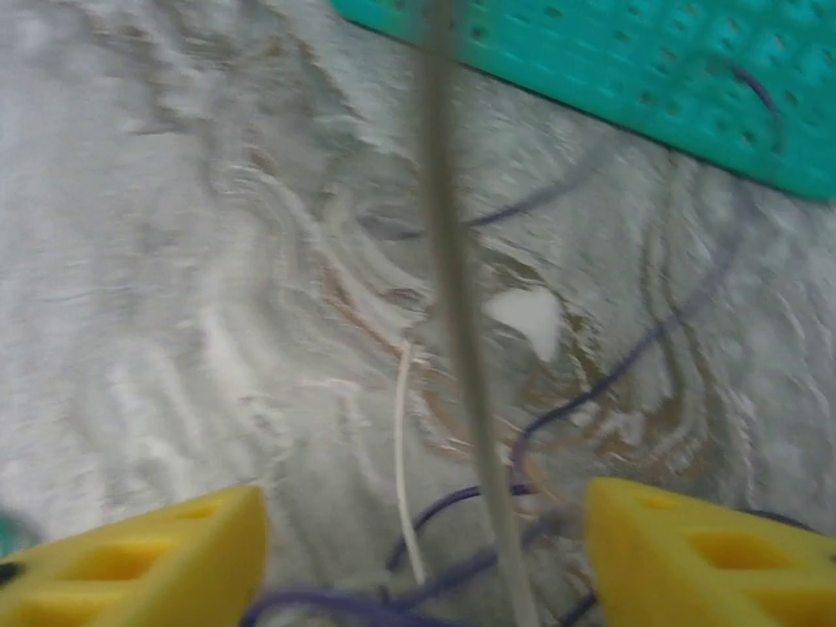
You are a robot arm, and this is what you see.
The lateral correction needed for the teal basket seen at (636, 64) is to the right.
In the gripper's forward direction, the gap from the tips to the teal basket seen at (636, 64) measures 130 mm.
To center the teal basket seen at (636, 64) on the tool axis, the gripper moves 76 mm right and 75 mm up.
